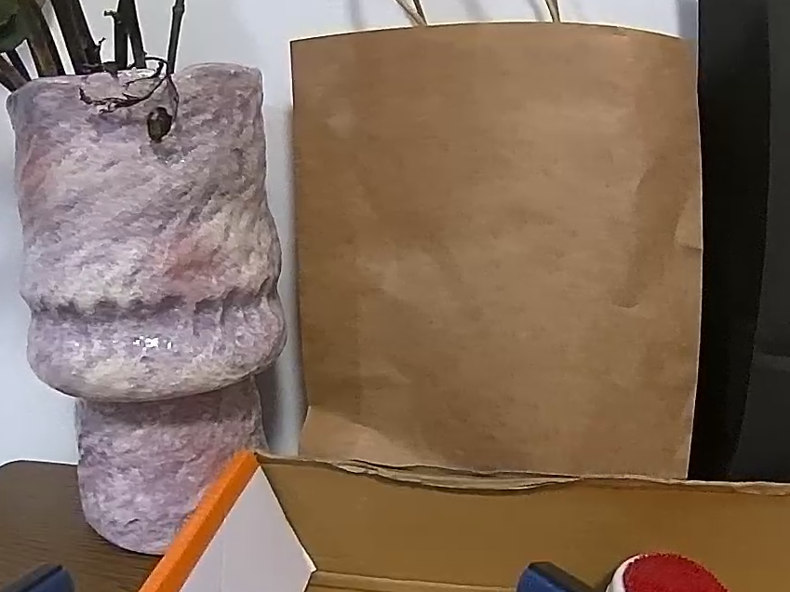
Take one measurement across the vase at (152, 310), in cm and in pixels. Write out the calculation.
Real size ~ 12.0 cm
Edge pixels: (31, 320), (278, 300)
Size in the image = sqrt((278 - 31)**2 + (320 - 300)**2) = 248 px
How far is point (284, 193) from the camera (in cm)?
36.8
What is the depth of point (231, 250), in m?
0.302
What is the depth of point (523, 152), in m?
0.291
